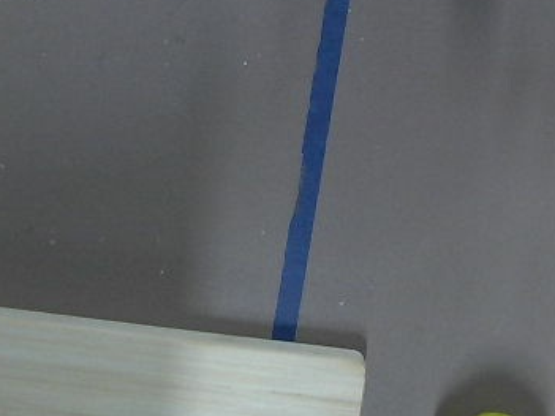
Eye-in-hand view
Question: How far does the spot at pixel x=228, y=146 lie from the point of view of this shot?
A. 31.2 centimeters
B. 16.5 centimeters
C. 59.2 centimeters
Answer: A

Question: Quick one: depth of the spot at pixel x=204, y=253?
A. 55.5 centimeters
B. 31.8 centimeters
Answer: B

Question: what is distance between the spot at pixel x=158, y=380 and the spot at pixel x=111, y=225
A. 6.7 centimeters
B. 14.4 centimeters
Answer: A

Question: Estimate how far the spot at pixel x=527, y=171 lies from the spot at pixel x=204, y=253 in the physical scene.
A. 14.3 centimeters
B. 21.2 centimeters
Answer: A

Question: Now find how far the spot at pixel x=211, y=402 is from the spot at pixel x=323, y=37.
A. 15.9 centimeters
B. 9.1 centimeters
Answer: A

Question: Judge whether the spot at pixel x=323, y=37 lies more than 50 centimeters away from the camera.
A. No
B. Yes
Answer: A

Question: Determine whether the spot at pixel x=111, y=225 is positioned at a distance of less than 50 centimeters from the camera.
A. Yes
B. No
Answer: A

